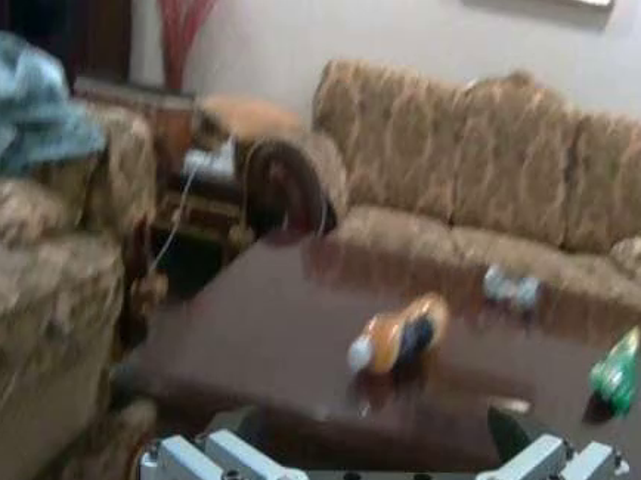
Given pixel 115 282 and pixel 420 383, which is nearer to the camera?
pixel 420 383

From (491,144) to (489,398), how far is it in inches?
70.72

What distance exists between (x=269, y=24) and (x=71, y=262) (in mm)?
1886

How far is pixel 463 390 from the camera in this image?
0.731 m

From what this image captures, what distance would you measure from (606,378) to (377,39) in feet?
7.030

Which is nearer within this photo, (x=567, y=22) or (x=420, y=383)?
(x=420, y=383)

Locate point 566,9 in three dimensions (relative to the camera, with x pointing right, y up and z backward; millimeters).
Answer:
(1303, 916, -2475)

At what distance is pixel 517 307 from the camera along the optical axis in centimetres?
111.7

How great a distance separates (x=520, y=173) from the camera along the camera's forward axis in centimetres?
229.6

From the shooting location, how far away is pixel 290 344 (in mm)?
794

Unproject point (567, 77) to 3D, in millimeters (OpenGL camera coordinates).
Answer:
(1335, 658, -2514)

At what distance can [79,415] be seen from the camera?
130.2 centimetres

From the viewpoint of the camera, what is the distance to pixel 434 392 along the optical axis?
71.8 centimetres

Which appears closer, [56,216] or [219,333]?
[219,333]

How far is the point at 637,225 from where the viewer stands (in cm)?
217.8

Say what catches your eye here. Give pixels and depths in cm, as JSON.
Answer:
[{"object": "white scrap", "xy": [511, 287], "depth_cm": 115.4}, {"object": "green wrapper", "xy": [615, 372], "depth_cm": 77.7}]

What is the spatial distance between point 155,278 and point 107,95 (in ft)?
2.911

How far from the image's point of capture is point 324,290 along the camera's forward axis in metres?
1.041
